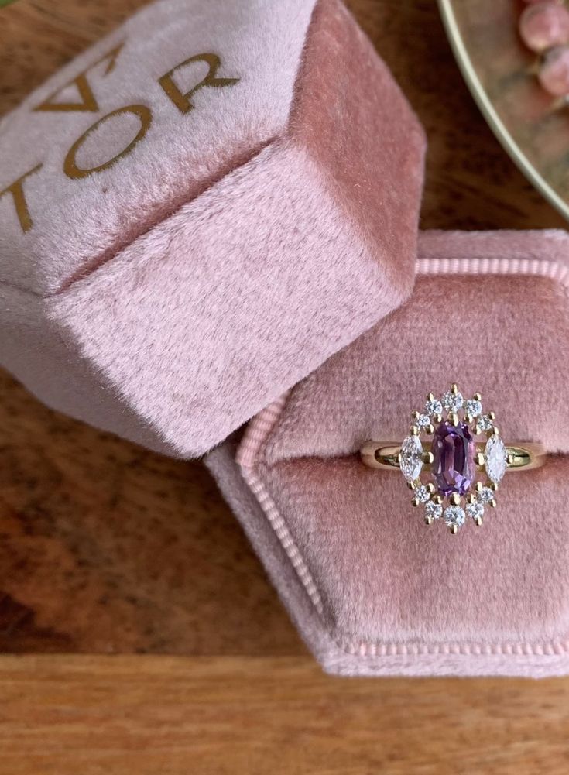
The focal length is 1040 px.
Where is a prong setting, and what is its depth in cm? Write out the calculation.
Location: (471, 452)
Endpoints: (455, 382), (455, 534)
Span in the image = 534 − 382 = 152 px
Real span ≈ 1.6 cm
Distance from the camera = focal length × real span / span in the image = 1040 × 1.6 / 152 = 10.9 cm
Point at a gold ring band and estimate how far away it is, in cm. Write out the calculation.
Location: (513, 455)
Endpoints: (361, 455), (544, 457)
Span in the image = √((544 − 361)² + (457 − 455)²) = 183 px
Real span ≈ 2.0 cm
Distance from the camera = focal length × real span / span in the image = 1040 × 2.0 / 183 = 11.4 cm
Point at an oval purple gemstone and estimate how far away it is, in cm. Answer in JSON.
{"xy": [454, 458], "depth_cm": 10.7}
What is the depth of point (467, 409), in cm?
11.0
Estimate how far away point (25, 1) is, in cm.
14.2
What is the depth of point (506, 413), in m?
0.116
